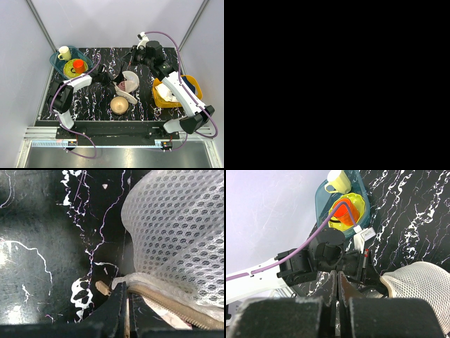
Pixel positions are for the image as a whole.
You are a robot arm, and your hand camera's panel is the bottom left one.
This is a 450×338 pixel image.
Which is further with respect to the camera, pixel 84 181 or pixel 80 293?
pixel 80 293

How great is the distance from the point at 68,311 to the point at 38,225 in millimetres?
99

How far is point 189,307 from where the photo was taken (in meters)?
0.110

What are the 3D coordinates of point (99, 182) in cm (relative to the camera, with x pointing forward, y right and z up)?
(18.3, -1.0, 5.9)

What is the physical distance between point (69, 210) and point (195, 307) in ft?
0.393

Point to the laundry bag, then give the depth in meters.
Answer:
[221, 224], 0.107 meters

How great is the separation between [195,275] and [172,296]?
1.7 cm

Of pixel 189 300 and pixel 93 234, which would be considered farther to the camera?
pixel 93 234

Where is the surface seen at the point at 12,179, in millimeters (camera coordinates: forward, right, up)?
(143, -62, 47)

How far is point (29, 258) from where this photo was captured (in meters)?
0.175

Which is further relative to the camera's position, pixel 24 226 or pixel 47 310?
pixel 47 310

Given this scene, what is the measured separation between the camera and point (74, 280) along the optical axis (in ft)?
0.699

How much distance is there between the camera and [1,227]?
0.153 meters

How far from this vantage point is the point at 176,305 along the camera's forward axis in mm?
112

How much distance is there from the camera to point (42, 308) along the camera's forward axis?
0.203 m

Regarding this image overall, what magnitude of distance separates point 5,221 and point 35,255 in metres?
0.035

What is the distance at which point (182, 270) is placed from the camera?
11.6 centimetres

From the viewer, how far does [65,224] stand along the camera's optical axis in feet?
0.594
